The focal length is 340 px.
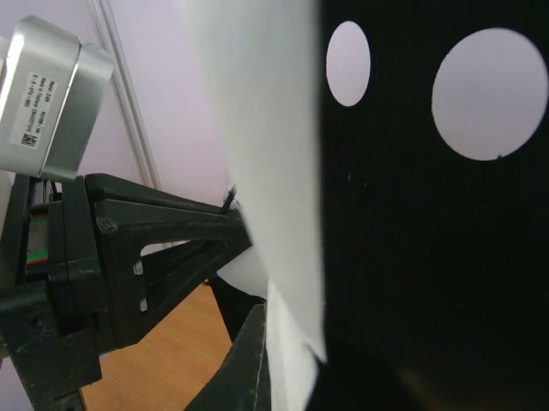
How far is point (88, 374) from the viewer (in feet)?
0.391

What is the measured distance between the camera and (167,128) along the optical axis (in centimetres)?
70.1

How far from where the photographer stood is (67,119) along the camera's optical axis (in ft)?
0.326

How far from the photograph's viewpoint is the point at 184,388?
2.054 ft

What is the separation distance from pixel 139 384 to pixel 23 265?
649mm

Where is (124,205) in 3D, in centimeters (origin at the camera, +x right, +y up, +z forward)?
(-6.2, -0.1, 14.3)

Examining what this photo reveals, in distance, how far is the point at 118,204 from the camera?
141 mm

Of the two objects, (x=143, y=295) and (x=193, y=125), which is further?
(x=193, y=125)

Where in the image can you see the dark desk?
[412, 256]

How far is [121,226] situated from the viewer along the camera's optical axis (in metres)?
0.126

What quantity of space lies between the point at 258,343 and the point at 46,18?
720mm

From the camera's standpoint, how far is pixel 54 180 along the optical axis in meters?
0.108

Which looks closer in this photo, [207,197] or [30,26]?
[30,26]

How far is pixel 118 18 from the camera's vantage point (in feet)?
2.065

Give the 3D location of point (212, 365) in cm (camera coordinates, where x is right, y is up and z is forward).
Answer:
(-11.8, -32.1, 66.3)

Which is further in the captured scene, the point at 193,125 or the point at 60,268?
the point at 193,125

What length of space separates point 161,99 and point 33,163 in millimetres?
618

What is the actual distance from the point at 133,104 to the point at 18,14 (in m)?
0.229
